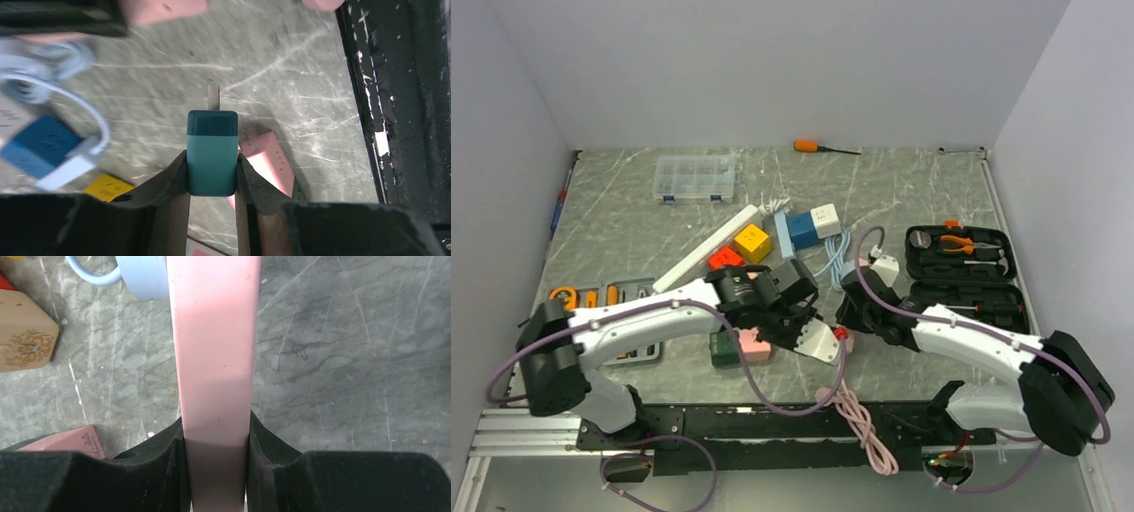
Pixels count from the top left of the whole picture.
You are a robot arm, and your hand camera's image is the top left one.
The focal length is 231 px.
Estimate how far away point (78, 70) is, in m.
0.290
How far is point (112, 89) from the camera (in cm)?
29.0
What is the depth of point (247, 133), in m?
0.269
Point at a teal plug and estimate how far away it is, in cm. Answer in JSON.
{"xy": [212, 141], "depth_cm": 12.0}
